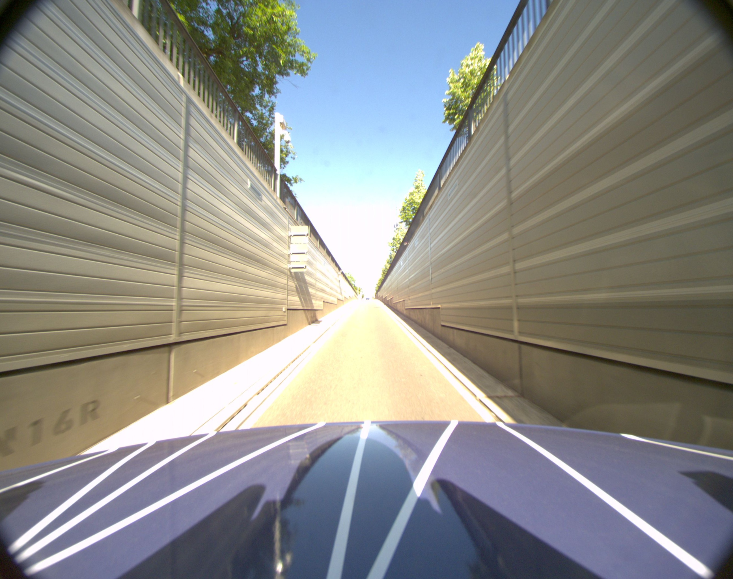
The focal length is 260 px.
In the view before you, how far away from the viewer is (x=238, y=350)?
5421 millimetres

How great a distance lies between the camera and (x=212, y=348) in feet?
15.0

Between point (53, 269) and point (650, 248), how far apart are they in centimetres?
489

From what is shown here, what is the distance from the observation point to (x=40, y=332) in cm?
219

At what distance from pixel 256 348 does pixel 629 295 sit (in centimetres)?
643

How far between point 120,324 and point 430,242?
7.74m

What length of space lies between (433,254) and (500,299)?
14.2 feet

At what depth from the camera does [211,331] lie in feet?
14.9

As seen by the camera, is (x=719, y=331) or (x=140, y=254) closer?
(x=719, y=331)

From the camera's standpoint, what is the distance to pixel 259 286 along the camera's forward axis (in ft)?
21.3

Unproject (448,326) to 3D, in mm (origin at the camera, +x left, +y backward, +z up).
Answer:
(-2121, -6740, -907)

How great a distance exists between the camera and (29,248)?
2117mm

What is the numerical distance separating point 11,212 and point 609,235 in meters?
4.84

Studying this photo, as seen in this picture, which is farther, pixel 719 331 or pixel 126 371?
pixel 126 371

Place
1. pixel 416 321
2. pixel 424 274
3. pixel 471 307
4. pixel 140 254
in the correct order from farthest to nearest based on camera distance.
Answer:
pixel 416 321
pixel 424 274
pixel 471 307
pixel 140 254

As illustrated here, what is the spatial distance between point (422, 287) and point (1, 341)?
30.9ft

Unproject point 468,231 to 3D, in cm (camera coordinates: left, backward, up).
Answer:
(-204, -520, 123)

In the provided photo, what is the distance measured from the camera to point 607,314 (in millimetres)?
2231

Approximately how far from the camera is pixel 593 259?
233 cm

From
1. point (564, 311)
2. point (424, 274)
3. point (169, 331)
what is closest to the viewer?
point (564, 311)

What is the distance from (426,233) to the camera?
359 inches

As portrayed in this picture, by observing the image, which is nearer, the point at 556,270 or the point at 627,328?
the point at 627,328

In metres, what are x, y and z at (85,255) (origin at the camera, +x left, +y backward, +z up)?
(2.79, -2.54, 0.37)
